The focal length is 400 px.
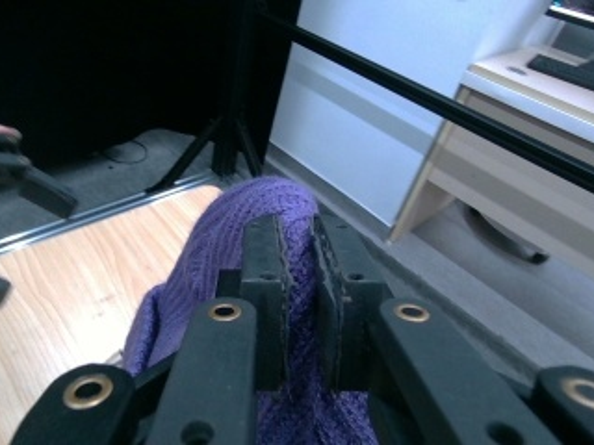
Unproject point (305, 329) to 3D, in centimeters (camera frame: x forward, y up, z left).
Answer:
(9.7, -2.6, -0.2)

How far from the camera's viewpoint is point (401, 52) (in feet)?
4.38

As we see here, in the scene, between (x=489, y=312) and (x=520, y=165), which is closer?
(x=520, y=165)

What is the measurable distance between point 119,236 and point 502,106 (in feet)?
3.65

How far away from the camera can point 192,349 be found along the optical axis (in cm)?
6.0

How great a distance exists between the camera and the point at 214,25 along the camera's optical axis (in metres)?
1.74

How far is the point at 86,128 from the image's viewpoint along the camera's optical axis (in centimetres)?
161.1

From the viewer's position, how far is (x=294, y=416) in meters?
0.10

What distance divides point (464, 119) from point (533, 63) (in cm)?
51.6

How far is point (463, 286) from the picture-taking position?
1553mm

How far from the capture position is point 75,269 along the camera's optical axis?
1.771ft

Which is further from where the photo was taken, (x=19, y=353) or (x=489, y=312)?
(x=489, y=312)

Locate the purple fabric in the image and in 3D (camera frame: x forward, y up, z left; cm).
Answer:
[277,208], at (12.2, 0.4, 0.6)

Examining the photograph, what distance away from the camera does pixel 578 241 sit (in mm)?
1212

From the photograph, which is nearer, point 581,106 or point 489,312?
point 581,106

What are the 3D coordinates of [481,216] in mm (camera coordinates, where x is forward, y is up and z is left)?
(1940, 30, -846)

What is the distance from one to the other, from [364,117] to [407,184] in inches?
11.62

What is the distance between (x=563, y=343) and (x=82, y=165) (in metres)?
1.98
